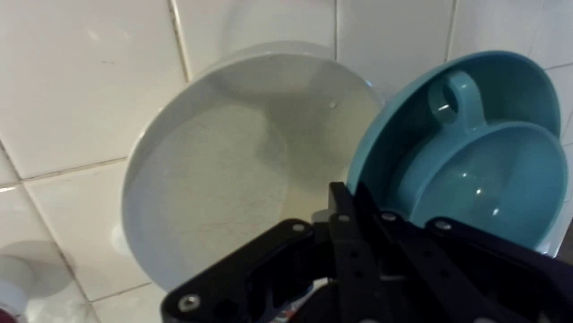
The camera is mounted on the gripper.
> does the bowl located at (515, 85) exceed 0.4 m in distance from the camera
No.
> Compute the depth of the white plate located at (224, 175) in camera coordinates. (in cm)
24.9 cm.
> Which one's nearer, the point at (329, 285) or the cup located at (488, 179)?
The point at (329, 285).
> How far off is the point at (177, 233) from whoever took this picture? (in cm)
24.9 cm.
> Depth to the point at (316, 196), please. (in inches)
11.6 in.
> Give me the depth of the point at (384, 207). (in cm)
18.2 cm.
